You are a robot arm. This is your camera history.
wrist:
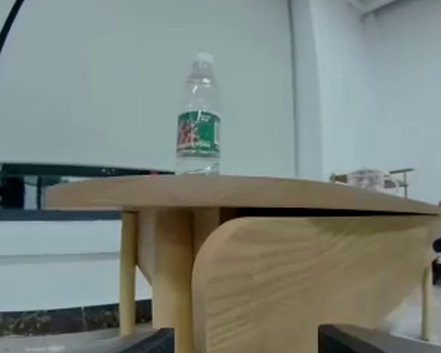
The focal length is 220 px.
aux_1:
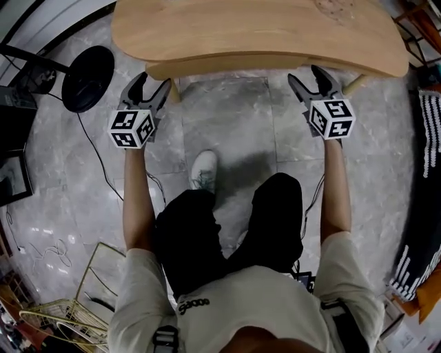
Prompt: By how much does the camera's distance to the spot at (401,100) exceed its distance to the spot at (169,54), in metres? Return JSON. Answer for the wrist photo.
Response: {"answer_m": 0.58}

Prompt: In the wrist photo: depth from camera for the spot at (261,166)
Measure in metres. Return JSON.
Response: {"answer_m": 1.36}

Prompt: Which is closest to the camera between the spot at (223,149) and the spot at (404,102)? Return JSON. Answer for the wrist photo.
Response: {"answer": "spot at (223,149)"}

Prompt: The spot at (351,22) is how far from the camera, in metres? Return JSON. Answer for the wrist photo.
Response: {"answer_m": 1.89}

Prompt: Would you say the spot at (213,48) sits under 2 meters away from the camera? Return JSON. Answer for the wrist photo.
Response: {"answer": true}

